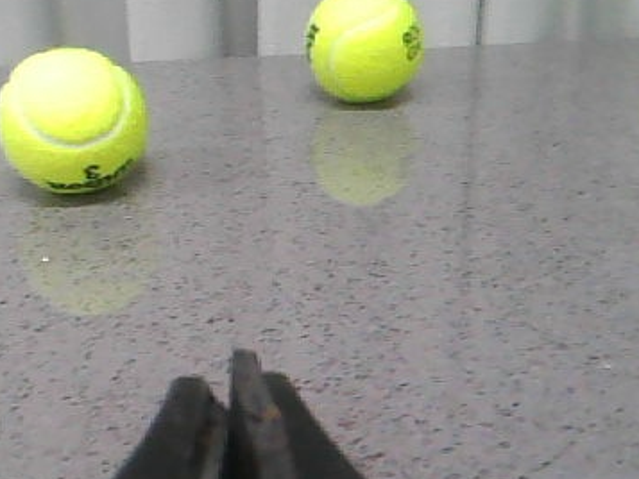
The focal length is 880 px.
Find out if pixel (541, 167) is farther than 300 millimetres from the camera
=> Yes.
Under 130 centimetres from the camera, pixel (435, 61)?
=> Yes.
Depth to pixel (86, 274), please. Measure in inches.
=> About 13.5 inches.
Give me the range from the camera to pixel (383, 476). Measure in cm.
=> About 23.6 centimetres.
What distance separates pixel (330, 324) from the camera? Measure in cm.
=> About 30.8 centimetres.
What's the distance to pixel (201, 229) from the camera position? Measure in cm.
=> About 38.1 centimetres.
